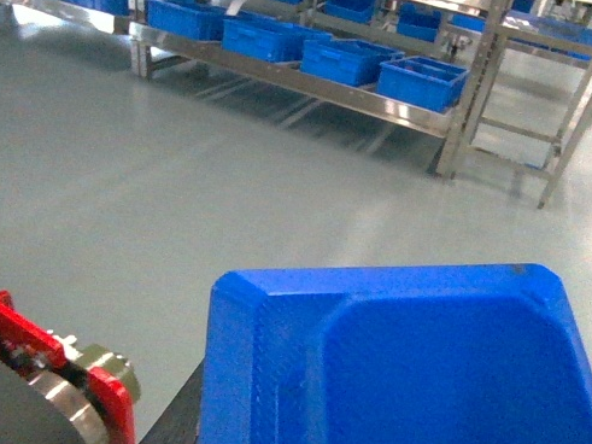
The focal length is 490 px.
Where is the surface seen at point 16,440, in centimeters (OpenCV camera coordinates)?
(-19.0, 15.0, 33.4)

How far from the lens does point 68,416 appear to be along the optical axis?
0.366 meters

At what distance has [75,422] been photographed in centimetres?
36.8

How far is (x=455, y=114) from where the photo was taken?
7.872 ft

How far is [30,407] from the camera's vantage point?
35.5cm

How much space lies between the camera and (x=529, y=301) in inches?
2.41

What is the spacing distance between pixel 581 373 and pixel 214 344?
0.048 m

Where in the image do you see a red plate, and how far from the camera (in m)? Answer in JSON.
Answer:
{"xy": [116, 402], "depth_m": 0.392}

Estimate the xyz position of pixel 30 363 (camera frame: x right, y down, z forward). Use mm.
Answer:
(-222, 119, 412)

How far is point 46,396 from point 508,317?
1.293ft

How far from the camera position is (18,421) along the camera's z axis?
0.343 metres

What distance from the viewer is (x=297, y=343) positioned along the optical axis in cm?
6.5

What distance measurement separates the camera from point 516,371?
0.061 metres
